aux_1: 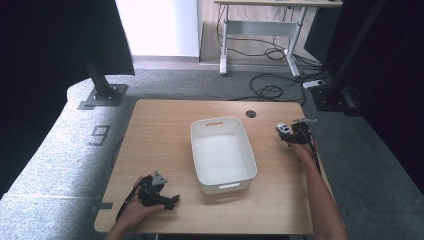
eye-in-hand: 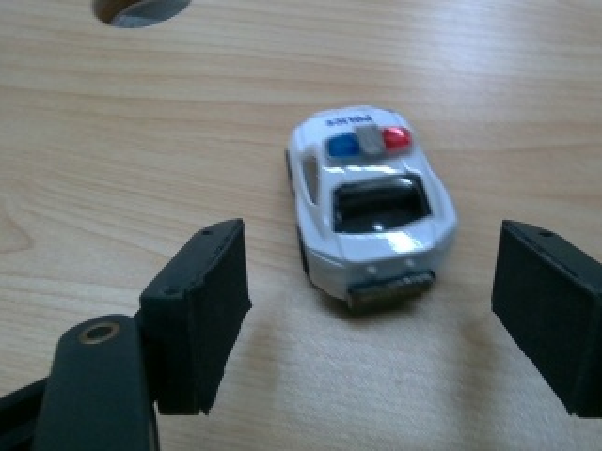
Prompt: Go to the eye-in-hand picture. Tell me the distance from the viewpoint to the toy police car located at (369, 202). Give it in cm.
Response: 9.8 cm from the camera.

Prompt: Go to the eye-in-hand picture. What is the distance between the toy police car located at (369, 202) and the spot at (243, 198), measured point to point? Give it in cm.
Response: It comes to 5.4 cm.

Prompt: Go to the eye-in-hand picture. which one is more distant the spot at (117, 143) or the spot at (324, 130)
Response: The spot at (117, 143) is deeper.

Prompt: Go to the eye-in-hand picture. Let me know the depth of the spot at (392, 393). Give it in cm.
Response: Maybe 10.4 cm.

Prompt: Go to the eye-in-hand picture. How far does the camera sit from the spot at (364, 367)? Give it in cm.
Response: Roughly 10.8 cm.

